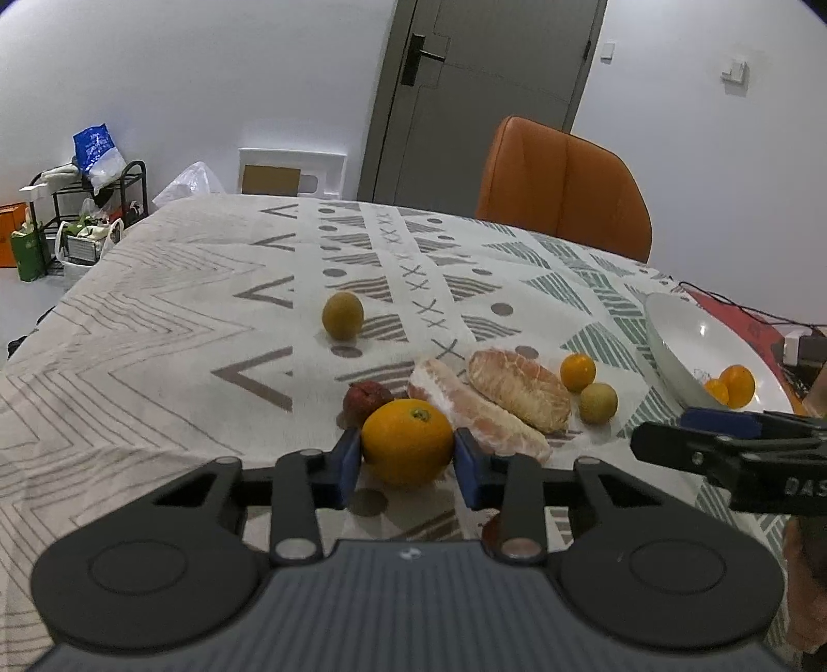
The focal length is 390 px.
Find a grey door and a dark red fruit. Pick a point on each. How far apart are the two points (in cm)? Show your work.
Grey door: pixel (465, 78), depth ≈ 129.2 cm
Dark red fruit: pixel (367, 398), depth ≈ 17.6 cm
Offset in the image plane ≈ 115.2 cm
Depth offset = 129.2 - 17.6 = 111.6 cm
Total distance = √(offset in the image plane² + depth offset²) = √(115.2² + 111.6²) = 160.4 cm
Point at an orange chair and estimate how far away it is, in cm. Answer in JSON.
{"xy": [564, 186], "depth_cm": 73.1}
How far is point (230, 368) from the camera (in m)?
0.188
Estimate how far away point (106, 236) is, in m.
1.086
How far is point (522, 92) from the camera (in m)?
1.345
